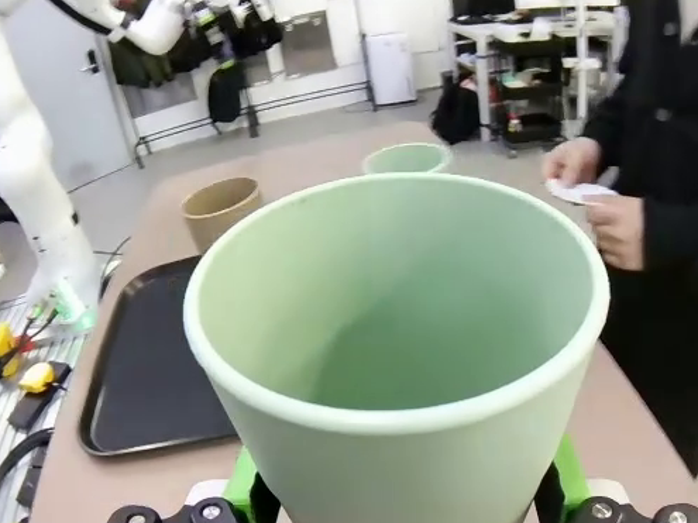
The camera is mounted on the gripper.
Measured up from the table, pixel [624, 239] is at 5.6cm.
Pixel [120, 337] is 0.0cm above the table.
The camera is 35.7cm above the table.
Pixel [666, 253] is 5.2cm above the table.
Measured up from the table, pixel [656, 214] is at 8.5cm.
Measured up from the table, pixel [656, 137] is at 13.6cm.
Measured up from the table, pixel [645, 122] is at 14.6cm.
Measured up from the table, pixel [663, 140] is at 13.6cm.
